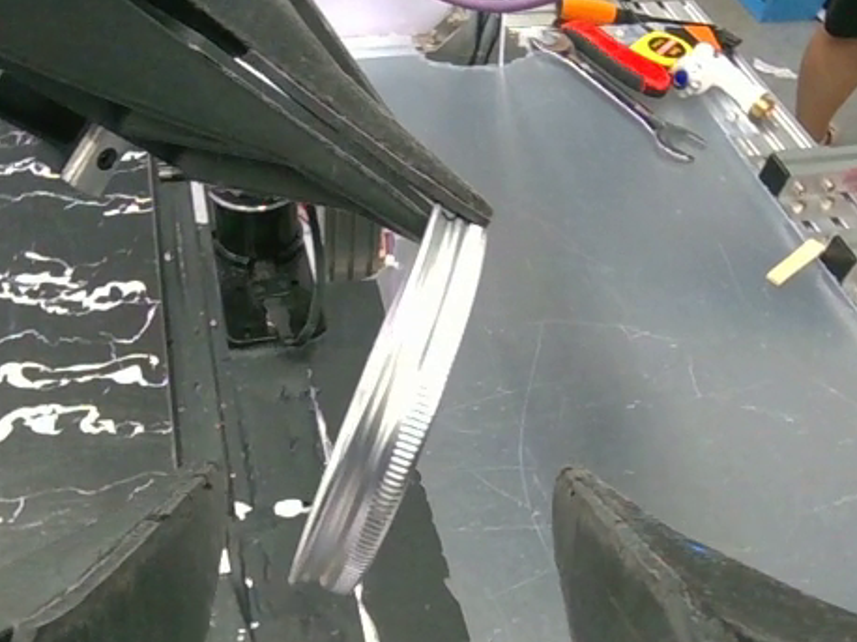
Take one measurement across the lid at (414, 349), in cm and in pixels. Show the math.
Physical size ≈ 7.6 cm
Edges: (322, 587), (465, 221)
Size in pixels = √((465 - 322)² + (587 - 221)²) = 393 px
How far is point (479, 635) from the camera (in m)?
0.46
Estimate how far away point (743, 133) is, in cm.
78.5
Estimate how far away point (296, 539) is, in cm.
48.6
